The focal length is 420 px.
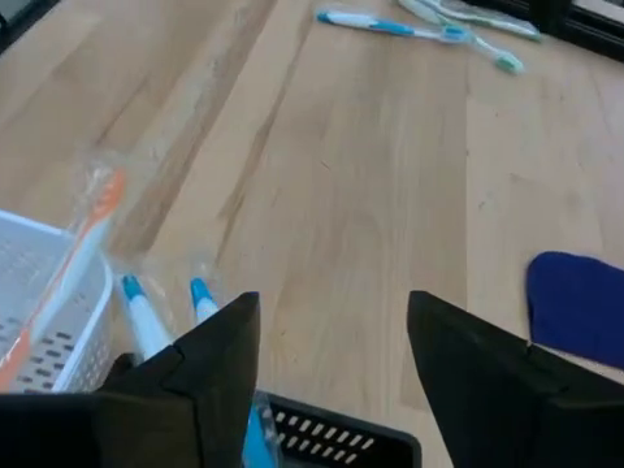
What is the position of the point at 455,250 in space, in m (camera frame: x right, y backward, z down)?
(0.118, -0.352, 0.013)

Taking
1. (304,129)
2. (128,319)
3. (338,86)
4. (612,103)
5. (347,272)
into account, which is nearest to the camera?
(128,319)

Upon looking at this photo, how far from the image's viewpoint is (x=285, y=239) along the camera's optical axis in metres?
0.31

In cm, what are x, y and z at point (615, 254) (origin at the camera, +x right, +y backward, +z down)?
(28.1, -39.9, 1.9)

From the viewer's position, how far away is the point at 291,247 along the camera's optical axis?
1.023 ft

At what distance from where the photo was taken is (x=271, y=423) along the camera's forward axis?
197mm

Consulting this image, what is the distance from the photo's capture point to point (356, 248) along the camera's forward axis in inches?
12.85

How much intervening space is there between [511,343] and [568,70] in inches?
24.30

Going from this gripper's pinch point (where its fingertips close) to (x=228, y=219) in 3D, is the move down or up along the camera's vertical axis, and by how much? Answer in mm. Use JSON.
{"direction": "up", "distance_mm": 30}

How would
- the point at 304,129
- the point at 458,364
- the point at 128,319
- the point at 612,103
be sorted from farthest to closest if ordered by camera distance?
the point at 612,103
the point at 304,129
the point at 128,319
the point at 458,364

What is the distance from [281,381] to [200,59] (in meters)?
0.30

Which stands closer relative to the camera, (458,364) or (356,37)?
(458,364)

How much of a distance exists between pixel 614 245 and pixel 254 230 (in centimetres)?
34.1

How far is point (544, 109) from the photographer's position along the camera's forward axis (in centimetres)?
49.8

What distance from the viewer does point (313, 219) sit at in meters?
0.33

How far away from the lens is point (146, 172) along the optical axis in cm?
31.2

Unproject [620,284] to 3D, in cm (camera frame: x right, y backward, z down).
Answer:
(27.0, -37.7, 4.4)

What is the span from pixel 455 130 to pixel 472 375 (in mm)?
400

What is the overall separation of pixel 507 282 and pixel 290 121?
0.23 metres

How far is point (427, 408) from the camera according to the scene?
0.27 meters

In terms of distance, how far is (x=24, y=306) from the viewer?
231 mm

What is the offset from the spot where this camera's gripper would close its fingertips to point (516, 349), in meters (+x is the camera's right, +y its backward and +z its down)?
(0.030, 0.036, 0.001)

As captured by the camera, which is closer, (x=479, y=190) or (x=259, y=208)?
(x=259, y=208)

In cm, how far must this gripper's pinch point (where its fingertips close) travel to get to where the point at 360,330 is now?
19.0

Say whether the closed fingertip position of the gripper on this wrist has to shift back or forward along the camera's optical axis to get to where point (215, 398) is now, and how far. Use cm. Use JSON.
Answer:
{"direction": "back", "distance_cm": 4.5}

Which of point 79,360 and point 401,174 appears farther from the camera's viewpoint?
point 401,174

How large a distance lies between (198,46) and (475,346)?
0.41m
